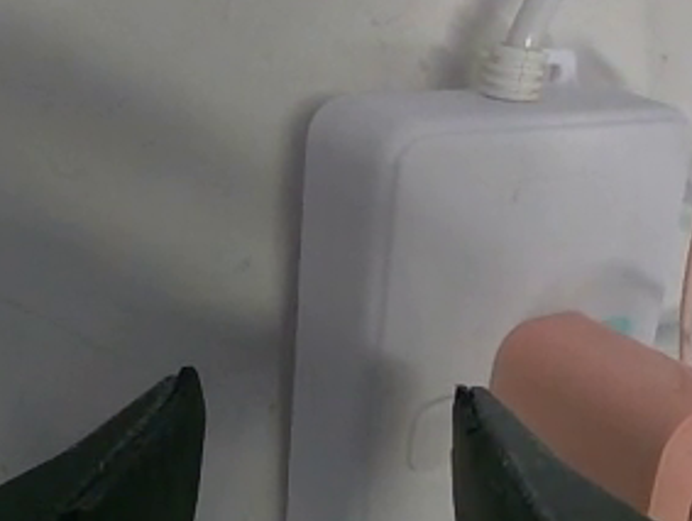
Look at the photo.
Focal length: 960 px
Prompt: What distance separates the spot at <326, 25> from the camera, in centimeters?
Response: 18.2 cm

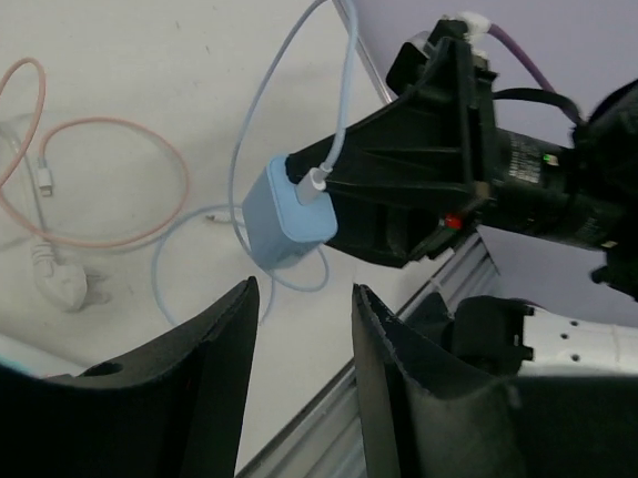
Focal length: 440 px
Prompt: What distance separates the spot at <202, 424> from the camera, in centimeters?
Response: 8.3 cm

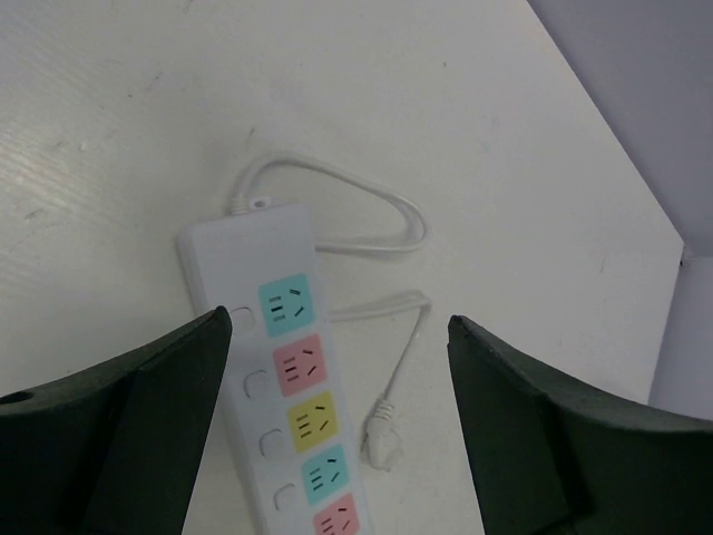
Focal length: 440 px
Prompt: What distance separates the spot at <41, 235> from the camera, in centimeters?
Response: 23.0 cm

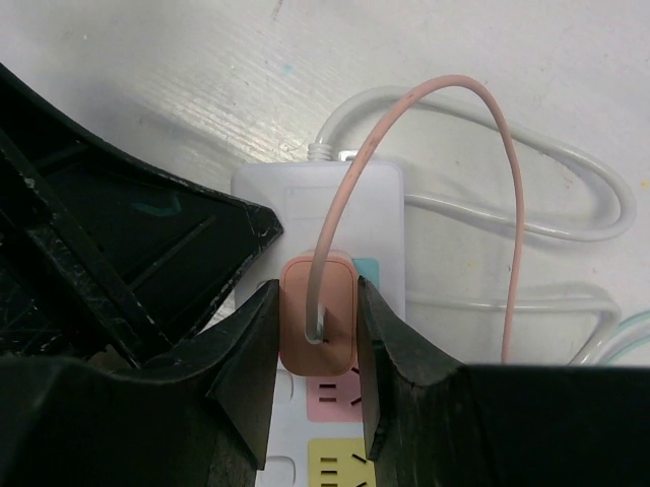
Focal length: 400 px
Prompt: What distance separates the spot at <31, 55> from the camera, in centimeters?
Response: 18.5 cm

